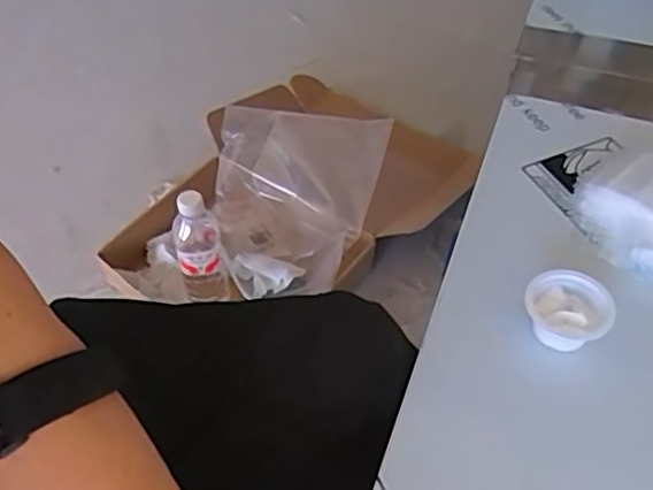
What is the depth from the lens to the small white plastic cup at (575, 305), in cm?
44.6
